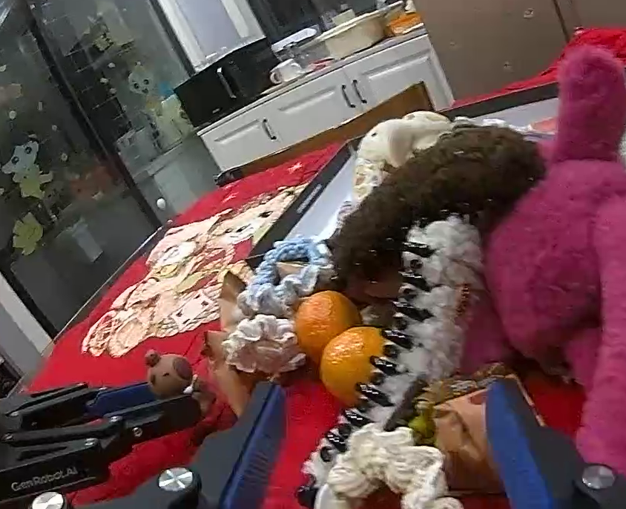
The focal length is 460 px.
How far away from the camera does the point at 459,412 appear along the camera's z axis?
13.4cm

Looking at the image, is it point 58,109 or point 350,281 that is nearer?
point 350,281

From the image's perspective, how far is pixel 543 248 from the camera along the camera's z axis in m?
0.14

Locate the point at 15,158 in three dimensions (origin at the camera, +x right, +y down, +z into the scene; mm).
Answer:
(-1258, -400, 1580)

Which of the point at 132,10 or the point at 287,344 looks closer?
the point at 287,344

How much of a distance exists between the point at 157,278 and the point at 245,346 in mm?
359

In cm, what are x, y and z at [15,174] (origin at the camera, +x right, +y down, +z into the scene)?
(-124.3, -33.1, 157.8)

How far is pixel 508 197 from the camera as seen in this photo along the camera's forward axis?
15.7 centimetres

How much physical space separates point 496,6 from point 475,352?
122.9 centimetres

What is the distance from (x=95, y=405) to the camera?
0.797 ft

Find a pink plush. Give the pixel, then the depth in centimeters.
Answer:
(592, 294), 12.8 centimeters

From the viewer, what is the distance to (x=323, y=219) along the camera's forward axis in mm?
415

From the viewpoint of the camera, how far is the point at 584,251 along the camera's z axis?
0.13 meters

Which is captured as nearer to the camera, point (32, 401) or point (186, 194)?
point (32, 401)

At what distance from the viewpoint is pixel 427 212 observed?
183 millimetres

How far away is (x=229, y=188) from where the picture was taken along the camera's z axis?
2.503ft

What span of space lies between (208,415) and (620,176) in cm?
25.4

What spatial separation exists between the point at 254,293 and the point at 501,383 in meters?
0.18
